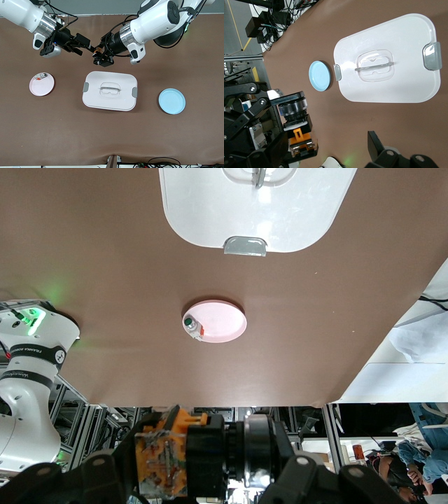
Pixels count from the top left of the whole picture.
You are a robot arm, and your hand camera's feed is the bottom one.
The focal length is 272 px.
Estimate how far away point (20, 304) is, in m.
0.712
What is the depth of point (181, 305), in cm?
73.3
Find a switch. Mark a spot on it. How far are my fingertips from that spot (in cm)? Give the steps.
Where the fingertips would meet: pixel (209, 441), depth ~ 16.4 cm
Switch: pixel (194, 328), depth ~ 78.0 cm
Ahead = object depth - fingertip depth = 78.0 - 16.4 = 61.6 cm
Right of the fingertips ~ -8.2 cm
Down from the fingertips ~ -9.4 cm
Total distance = sqrt(ahead**2 + right**2 + down**2) = sqrt(61.6**2 + (-8.2)**2 + (-9.4)**2) = 62.9 cm
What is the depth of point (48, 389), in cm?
69.4
